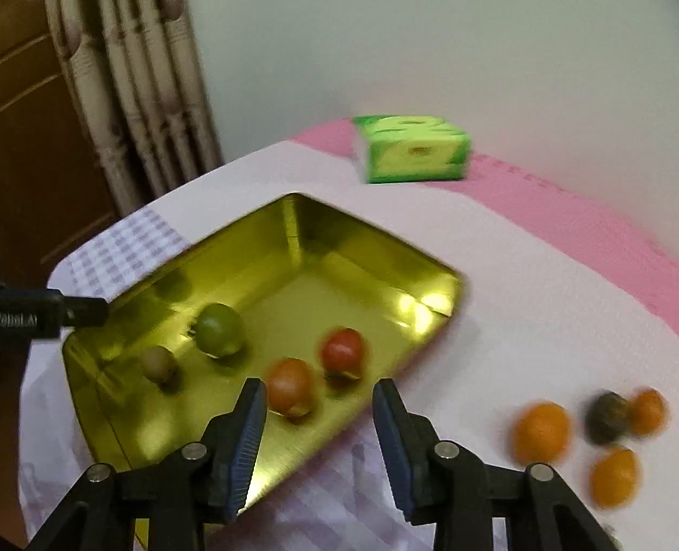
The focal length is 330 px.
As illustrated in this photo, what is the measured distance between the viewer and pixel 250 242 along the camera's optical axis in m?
0.27

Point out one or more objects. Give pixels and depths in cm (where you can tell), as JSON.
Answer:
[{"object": "wooden door", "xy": [14, 114]}, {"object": "green tomato", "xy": [220, 328], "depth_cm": 20.1}, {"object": "dark fruit", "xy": [608, 417]}, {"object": "small brown fruit", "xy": [158, 363], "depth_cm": 18.9}, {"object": "gold metal tray", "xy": [375, 243], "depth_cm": 24.5}, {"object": "green tissue box", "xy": [415, 149], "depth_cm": 35.9}]

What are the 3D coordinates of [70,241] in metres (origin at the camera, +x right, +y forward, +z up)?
(-0.992, 0.930, 0.152)

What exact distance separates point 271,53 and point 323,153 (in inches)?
16.30

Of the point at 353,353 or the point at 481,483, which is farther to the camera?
the point at 353,353

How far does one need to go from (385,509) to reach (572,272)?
0.882 ft

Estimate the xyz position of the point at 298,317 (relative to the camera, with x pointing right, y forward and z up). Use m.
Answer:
(-0.030, 0.241, -0.031)

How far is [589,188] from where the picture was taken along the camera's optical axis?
350 millimetres

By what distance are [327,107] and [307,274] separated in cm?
50.5

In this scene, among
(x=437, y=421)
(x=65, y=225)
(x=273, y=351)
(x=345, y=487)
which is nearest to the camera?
(x=345, y=487)

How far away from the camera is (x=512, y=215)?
33.3cm

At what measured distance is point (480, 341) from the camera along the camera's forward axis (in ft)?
0.71

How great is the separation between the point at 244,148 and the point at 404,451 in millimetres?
1045

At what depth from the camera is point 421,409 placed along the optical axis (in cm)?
18.4

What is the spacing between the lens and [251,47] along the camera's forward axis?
671 mm

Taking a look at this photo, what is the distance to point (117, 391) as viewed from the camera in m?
0.19

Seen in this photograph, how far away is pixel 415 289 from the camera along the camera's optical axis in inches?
9.43

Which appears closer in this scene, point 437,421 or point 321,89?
point 437,421
